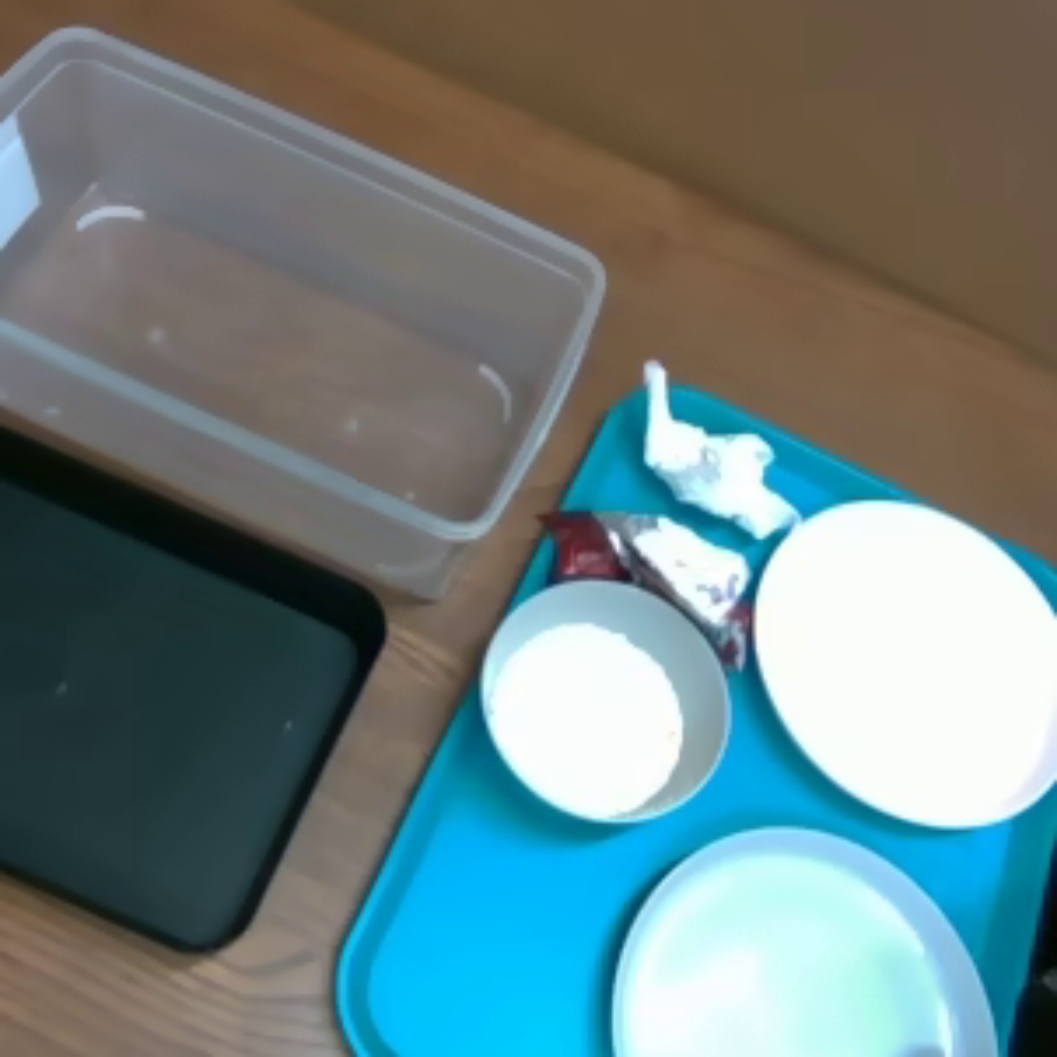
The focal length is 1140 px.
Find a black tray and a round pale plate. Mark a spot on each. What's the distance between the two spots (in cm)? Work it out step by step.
Black tray: pixel (5, 649), depth ≈ 53.9 cm
Round pale plate: pixel (915, 663), depth ≈ 62.0 cm
Gap in the image plane ≈ 46.4 cm
Depth gap = 62.0 - 53.9 = 8.1 cm
Straight-line distance = √(gap in the image plane² + depth gap²) = √(46.4² + 8.1²) = 47.1 cm
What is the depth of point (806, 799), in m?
0.579
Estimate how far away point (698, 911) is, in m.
0.542
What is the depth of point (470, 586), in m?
0.600
